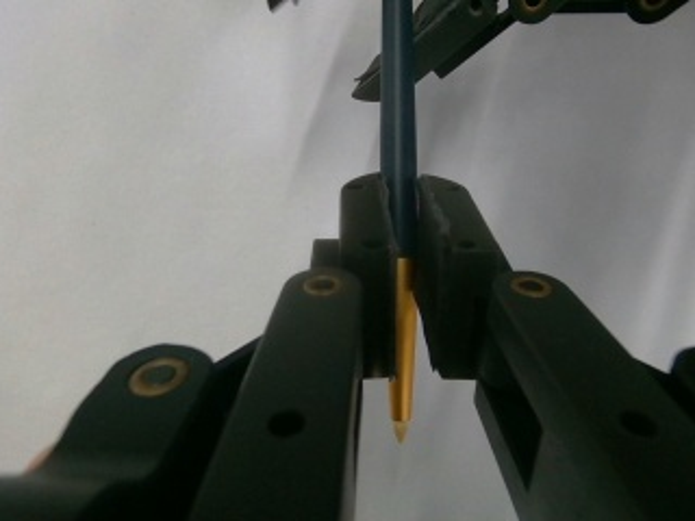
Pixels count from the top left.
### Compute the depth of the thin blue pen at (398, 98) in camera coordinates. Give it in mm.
96

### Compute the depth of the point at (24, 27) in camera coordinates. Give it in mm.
157

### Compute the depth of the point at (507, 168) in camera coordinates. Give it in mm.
161

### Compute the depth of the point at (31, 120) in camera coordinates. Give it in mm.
155

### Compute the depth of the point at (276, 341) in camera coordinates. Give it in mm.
64

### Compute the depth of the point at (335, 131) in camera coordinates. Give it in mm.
159

